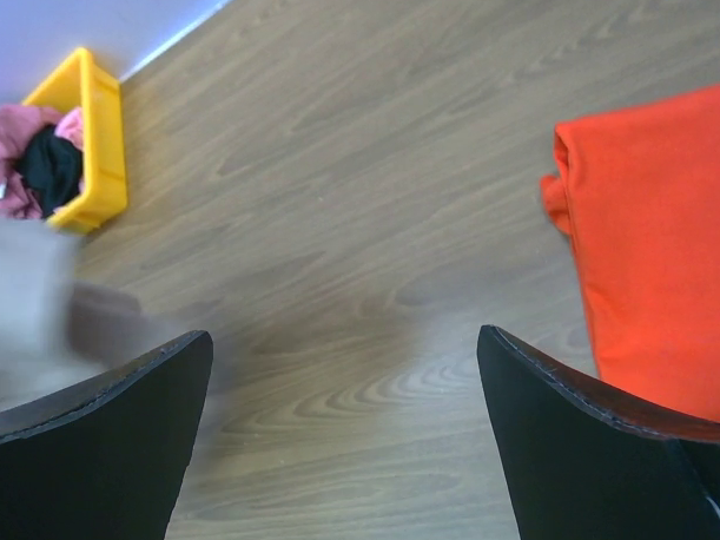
Input: whats closer to the camera the point at <31, 449> or the point at <546, 83>
Output: The point at <31, 449>.
Input: Depth of the point at <177, 189> from the viewer?
Output: 56.1 cm.
Input: What's the distance between the point at <259, 37> and the point at <546, 83>?
Output: 34.3 cm.
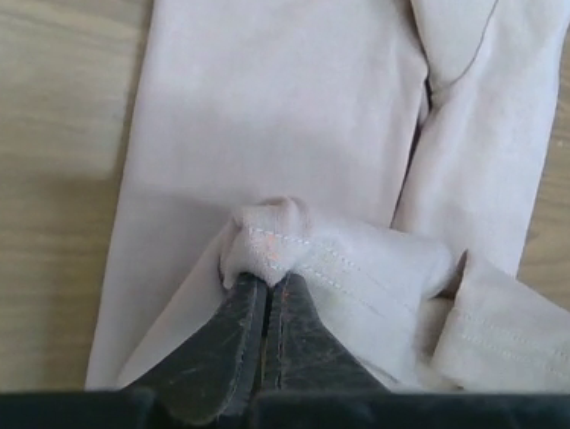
Input: whats closer to the camera the point at <163, 428> or the point at <177, 105>
Output: The point at <163, 428>.
Input: Depth of the point at <406, 303> from the viewer?
Output: 21.0 cm.
Input: What's the distance between the point at <177, 105> and the point at <406, 303>?
Output: 11.2 cm.
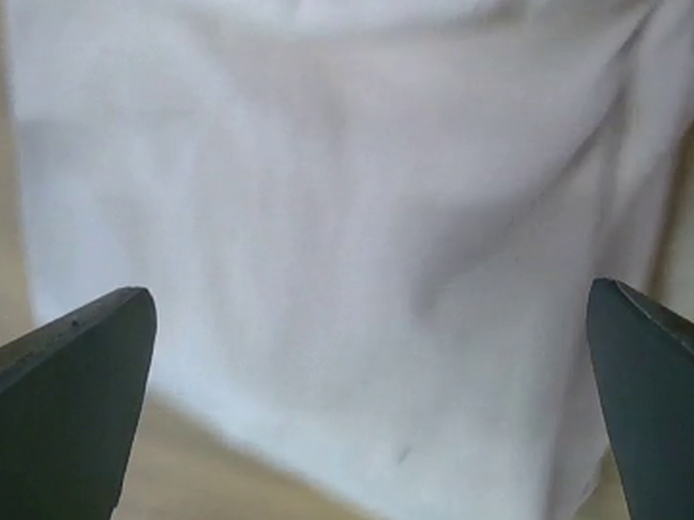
Input: whats closer to the camera the point at <8, 254> or the point at <185, 233>
Output: The point at <185, 233>.
Input: Depth of the point at <681, 292> from the viewer?
Output: 20.3 cm.
Input: What's the distance between the point at <16, 121> and the point at <579, 202>?
Output: 26.0 cm.
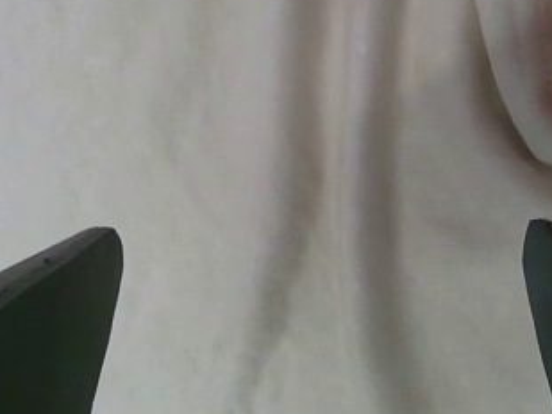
Input: whats closer to the camera the point at <531, 282> or the point at <8, 99>
Output: The point at <531, 282>.
Input: Depth of the point at <56, 270> from the viewer?
Output: 12.2 cm.
Input: What's the distance between the point at <245, 382> and the point at <531, 282>?
Output: 15.7 cm.
